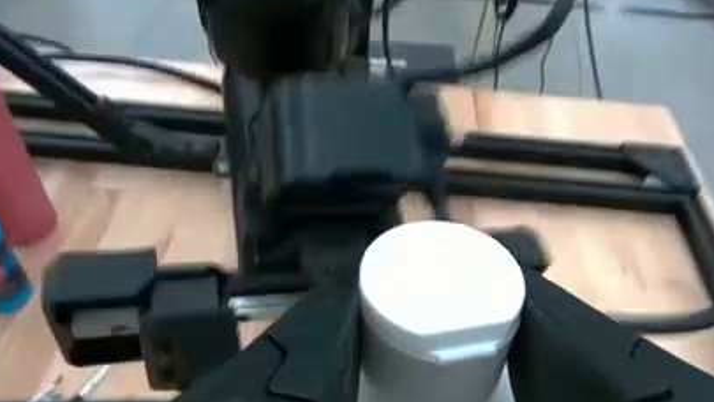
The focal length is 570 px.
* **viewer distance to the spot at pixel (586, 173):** 54.6 centimeters
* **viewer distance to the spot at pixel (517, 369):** 9.3 centimeters
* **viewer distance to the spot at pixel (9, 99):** 57.5 centimeters
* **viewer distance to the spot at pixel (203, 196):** 51.9 centimeters
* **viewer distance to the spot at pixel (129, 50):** 221.5 centimeters
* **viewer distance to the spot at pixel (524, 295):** 9.1 centimeters
